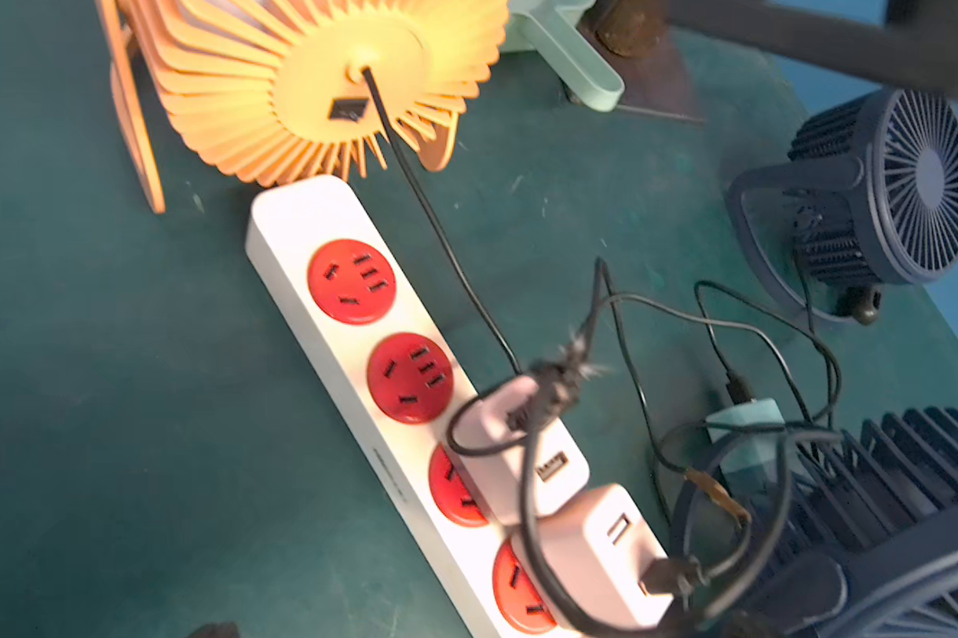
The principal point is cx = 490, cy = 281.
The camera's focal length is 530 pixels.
Please state where the blue fan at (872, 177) is relative to the camera as three numbers (x, y, z) in millimetres, using axes x right, y down, z forward.
(232, -70, 316)
